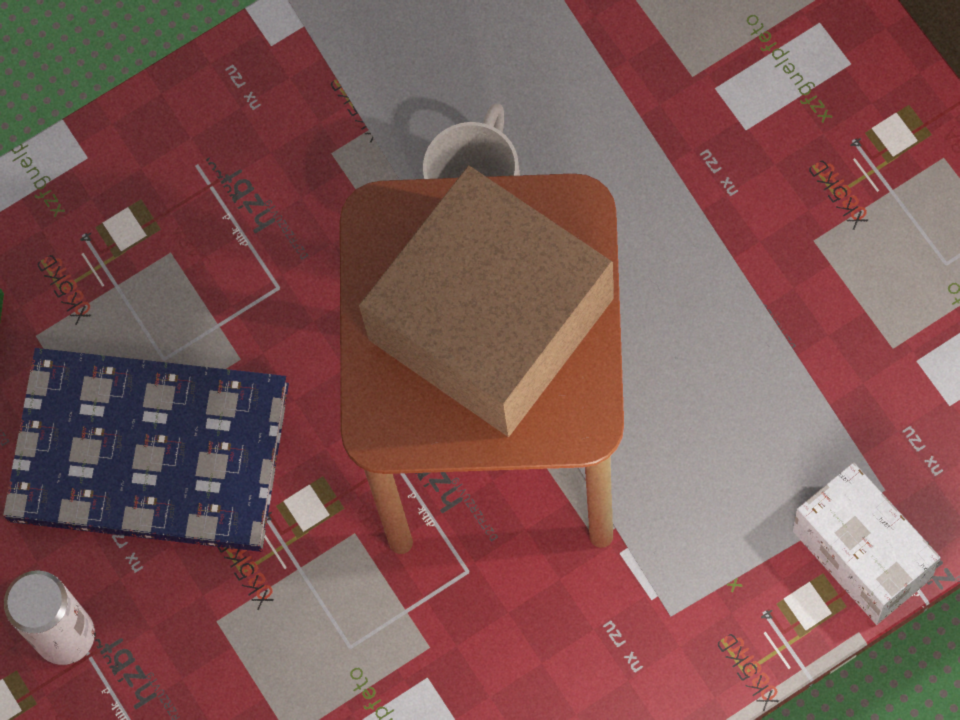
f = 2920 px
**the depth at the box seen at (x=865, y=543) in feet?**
8.0

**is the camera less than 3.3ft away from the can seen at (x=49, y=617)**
no

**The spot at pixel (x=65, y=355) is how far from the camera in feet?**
8.5

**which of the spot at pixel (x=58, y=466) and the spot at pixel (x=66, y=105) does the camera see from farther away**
spot at pixel (x=66, y=105)

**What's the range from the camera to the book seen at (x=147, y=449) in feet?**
8.4

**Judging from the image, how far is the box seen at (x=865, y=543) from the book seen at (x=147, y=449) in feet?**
2.1

